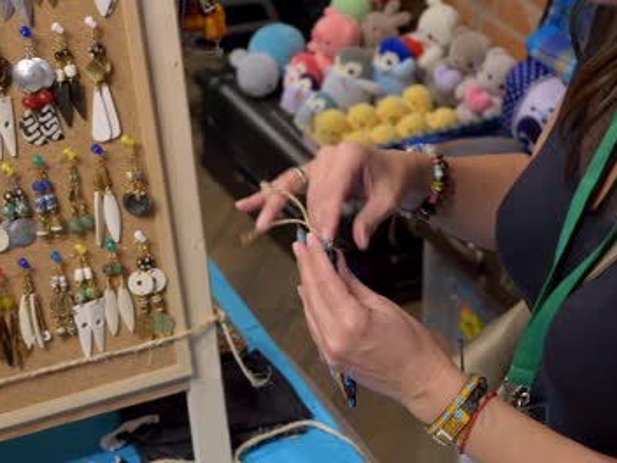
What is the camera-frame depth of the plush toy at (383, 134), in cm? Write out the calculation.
Edge pixels: (371, 137), (395, 130)
Actual size across the view ≈ 5.6 cm
Size in pixels = √((395 - 371)² + (137 - 130)²) = 25 px
Focal length ≈ 940 px
Distance = focal length × actual size / size in pixels = 940 × 5.6 / 25 = 210.6 cm
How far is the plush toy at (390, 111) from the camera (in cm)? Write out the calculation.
Edge pixels: (380, 120), (404, 101)
Actual size across the view ≈ 6.9 cm
Size in pixels = √((404 - 380)² + (120 - 101)²) = 31 px
Distance = focal length × actual size / size in pixels = 940 × 6.9 / 31 = 209.2 cm
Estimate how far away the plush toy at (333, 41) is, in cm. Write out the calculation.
Edge pixels: (310, 51), (354, 19)
Actual size across the view ≈ 14.0 cm
Size in pixels = √((354 - 310)² + (51 - 19)²) = 54 px
Distance = focal length × actual size / size in pixels = 940 × 14.0 / 54 = 243.7 cm
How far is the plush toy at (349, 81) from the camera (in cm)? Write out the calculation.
Edge pixels: (347, 47), (347, 108)
Actual size across the view ≈ 14.5 cm
Size in pixels = 108 - 47 = 61 px
Distance = focal length × actual size / size in pixels = 940 × 14.5 / 61 = 223.4 cm
